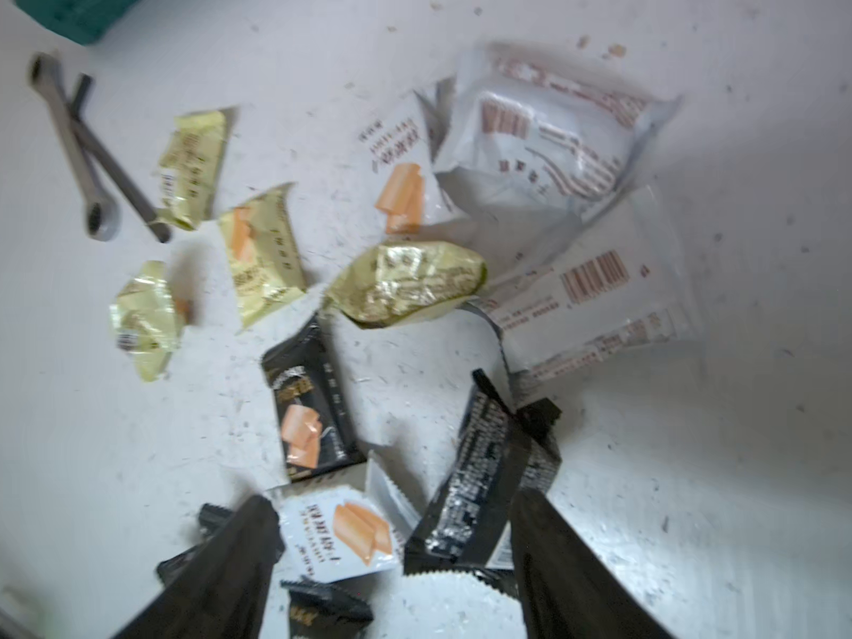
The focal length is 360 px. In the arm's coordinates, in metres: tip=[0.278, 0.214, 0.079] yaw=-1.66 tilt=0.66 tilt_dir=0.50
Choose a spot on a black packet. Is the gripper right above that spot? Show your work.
Black packet: at (486, 475)
Where the gripper would land: (455, 440)
Gap right in the picture ≈ 0.018 m
Gap up in the picture ≈ -0.003 m
Picture right, in the arm's axes = (cos(yaw), sin(yaw)) = (cos(-1.66), sin(-1.66)) = (-0.089, -0.996)
Picture up, in the arm's axes = (-sin(yaw), cos(yaw)) = (0.996, -0.089)
Move = gap right × picture right + gap up × picture up = 0.018 × (-0.089, -0.996) + (-0.003) × (0.996, -0.089) = (-0.005, -0.018) m
Target = tip + move = (0.278, 0.214) + (-0.005, -0.018) = (0.273, 0.196) m
Length of the move = √((-0.005)² + (-0.018)²) = 0.019 m
Lined up (within 0.02 m)? 0.019 < 0.02, so yes
